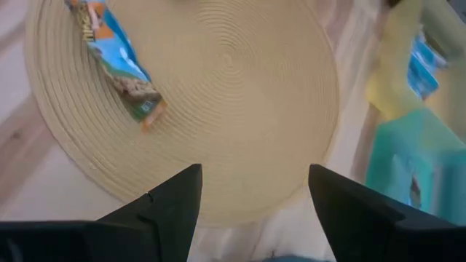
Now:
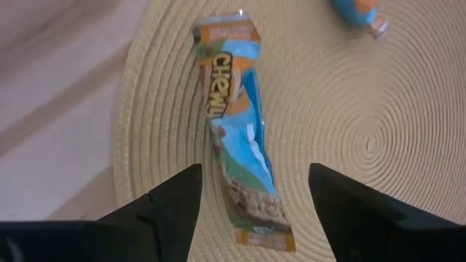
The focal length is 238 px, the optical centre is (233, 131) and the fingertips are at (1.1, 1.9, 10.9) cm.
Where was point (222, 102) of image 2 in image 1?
[89, 29]
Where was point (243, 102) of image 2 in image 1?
[107, 31]
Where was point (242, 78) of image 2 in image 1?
[98, 13]
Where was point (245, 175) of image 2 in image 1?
[124, 74]
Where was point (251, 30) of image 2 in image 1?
out of view
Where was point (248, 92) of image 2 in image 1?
[108, 23]
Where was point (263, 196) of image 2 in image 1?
[137, 80]
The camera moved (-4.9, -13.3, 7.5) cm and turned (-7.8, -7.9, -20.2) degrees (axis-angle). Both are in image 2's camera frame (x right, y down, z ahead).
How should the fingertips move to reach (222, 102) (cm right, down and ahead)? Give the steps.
Match in image 1: (89, 29)
Lens distortion: small
With the camera's turn undone = (89, 29) rotated by (7.8, 7.9, 20.2) degrees = (170, -44)
Disparity in y = -44 - 102 = -146 px
Pixels from centre = -44 - 131 = -175 px
Depth = (focal length * move down - pixels from centre * move ahead) / disparity = (238 * (-13.3) - (-175) * 7.5) / (-146) = (-3165.4 - (-1312.5)) / (-146) = -1852.9 / (-146) = 12.7 cm
Right of the camera = (x - centre x) * depth / focal length = (222 - 233) * 12.7 / 238 = -0.6 cm
Down from the camera = (y - centre y) * depth / focal length = (102 - 131) * 12.7 / 238 = -1.5 cm
From the fingertips = (right, down, depth) - fingertips = (-0.6, -1.5, 12.7) - (1.1, 1.9, 10.9) = (-1.7, -3.4, 1.8) cm
Between the fingers? no
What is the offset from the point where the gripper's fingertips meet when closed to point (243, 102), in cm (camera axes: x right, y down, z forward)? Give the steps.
Match in image 1: (107, 31)
Lens distortion: small
With the camera's turn undone = (107, 31) rotated by (7.8, 7.9, 20.2) degrees = (186, -36)
Disparity in y = -36 - 102 = -138 px
Pixels from centre = -36 - 131 = -167 px
Depth = (focal length * move down - pixels from centre * move ahead) / disparity = (238 * (-13.3) - (-167) * 7.5) / (-138) = (-3165.4 - (-1252.5)) / (-138) = -1912.9 / (-138) = 13.9 cm
Right of the camera = (x - centre x) * depth / focal length = (243 - 233) * 13.9 / 238 = 0.6 cm
Down from the camera = (y - centre y) * depth / focal length = (102 - 131) * 13.9 / 238 = -1.7 cm
From the fingertips = (right, down, depth) - fingertips = (0.6, -1.7, 13.9) - (1.1, 1.9, 10.9) = (-0.5, -3.6, 3.0) cm
Between the fingers? no
